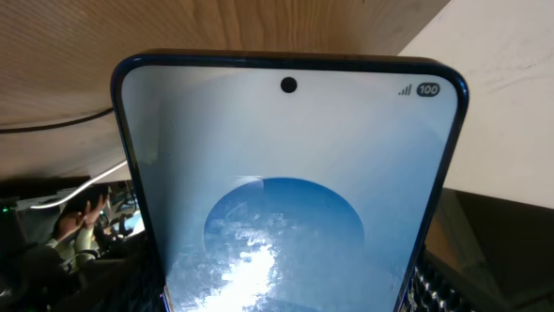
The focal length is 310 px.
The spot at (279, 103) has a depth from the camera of 64 mm.
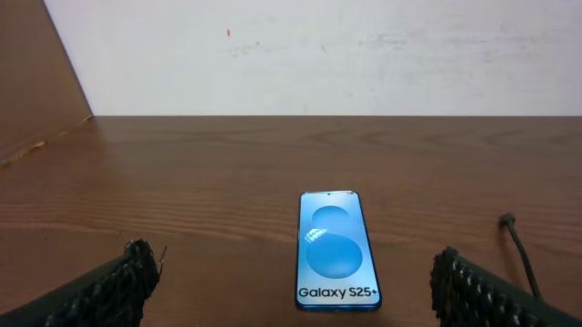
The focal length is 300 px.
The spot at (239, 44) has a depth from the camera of 554 mm.
